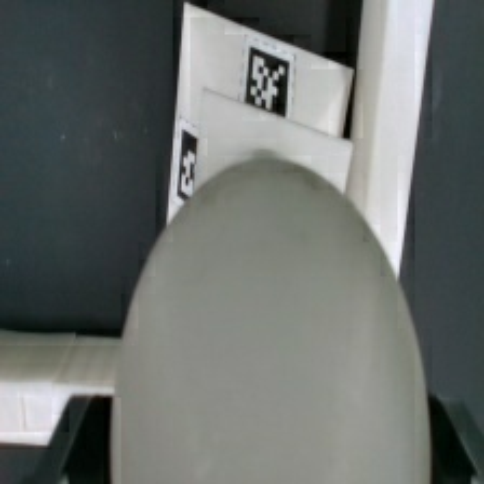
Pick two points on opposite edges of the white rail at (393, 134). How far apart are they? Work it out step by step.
Physical span ≈ 2.9 cm
Endpoints: (354, 129), (416, 137)
Apparent span = √((416 - 354)² + (137 - 129)²) = 63 px
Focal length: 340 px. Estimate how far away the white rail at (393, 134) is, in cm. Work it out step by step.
Distance = focal length × physical span / apparent span = 340 × 2.9 / 63 = 15.7 cm
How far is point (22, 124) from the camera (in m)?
0.177
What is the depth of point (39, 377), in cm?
17.4
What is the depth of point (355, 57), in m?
0.182
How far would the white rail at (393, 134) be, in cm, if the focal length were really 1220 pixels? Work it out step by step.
Distance = focal length × physical span / apparent span = 1220 × 2.9 / 63 = 56.2 cm
